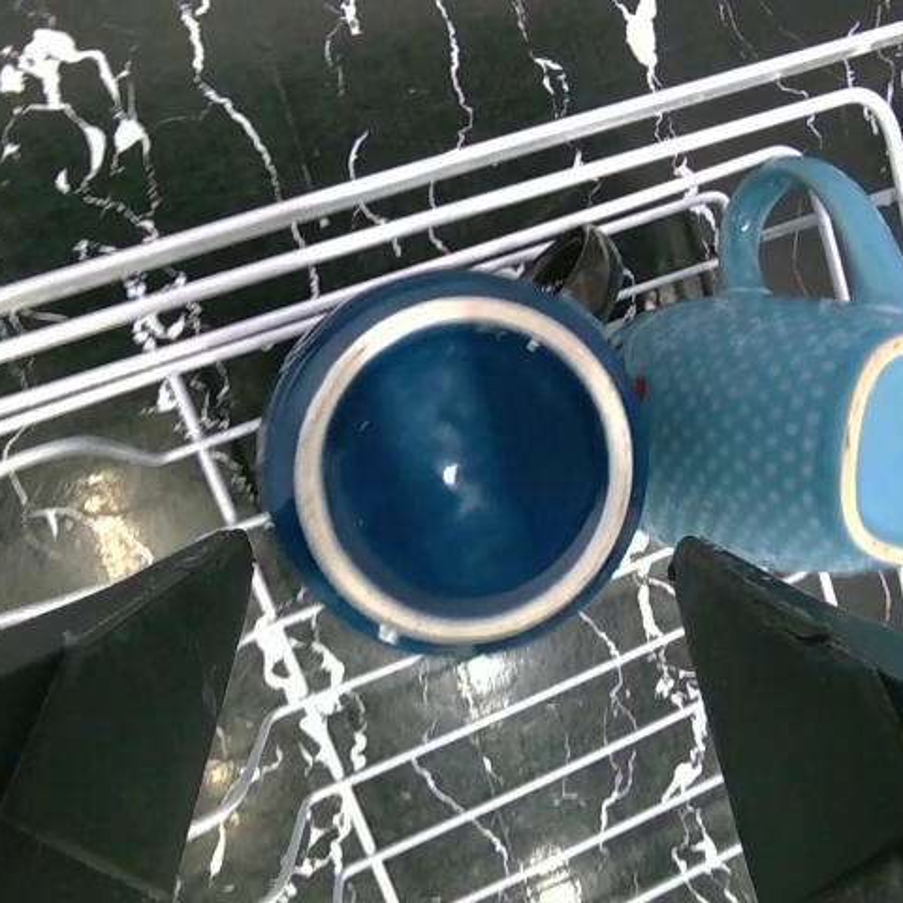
Which side of the jaws is the light teal-blue cup on in the picture, left or right?
A. right B. left
A. right
With the wrist camera held in place, toward which side should the handle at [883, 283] be moved to centre it horizontally in the image?
A. left B. right
A. left
in the photo, does the handle have to go down or up to get to the light teal-blue cup?
A. up B. down
B. down
Does a forward move of 43 mm leave the gripper's fingertips short of the handle?
A. No B. Yes
B. Yes
